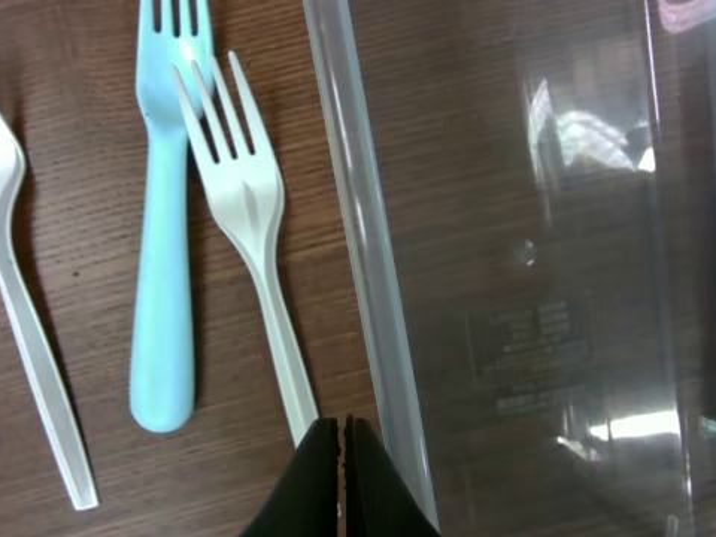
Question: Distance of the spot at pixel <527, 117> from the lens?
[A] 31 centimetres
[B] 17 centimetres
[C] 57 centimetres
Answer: B

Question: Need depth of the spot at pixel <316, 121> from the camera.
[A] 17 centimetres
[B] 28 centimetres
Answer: A

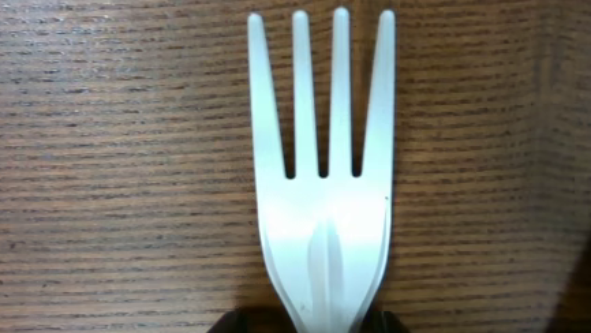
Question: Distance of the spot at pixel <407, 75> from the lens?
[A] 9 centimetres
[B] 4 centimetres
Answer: A

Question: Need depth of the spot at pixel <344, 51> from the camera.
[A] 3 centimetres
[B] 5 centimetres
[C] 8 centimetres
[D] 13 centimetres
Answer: C

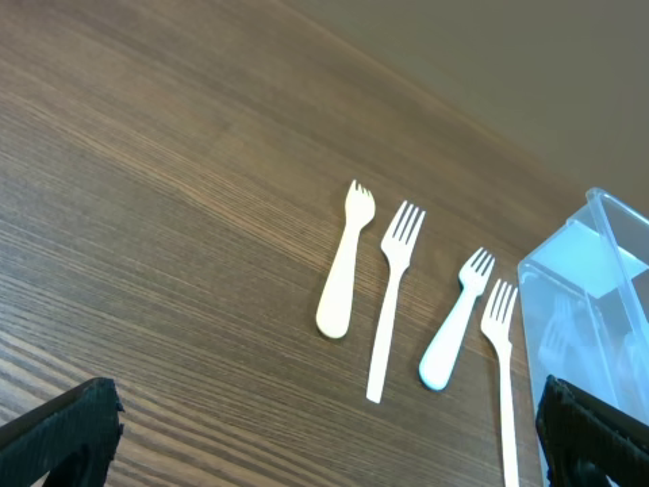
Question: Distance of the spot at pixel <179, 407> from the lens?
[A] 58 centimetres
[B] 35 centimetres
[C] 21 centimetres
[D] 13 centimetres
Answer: C

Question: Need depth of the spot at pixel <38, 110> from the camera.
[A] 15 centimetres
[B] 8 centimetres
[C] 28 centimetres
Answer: C

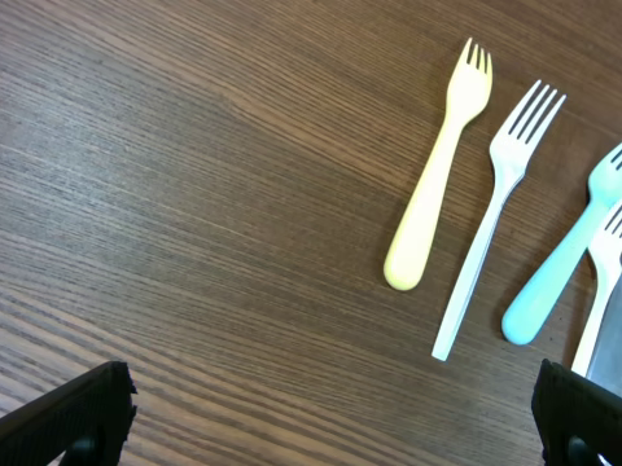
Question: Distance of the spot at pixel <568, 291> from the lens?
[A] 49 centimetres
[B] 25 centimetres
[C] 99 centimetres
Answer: B

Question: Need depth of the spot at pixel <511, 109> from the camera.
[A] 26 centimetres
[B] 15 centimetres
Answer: A

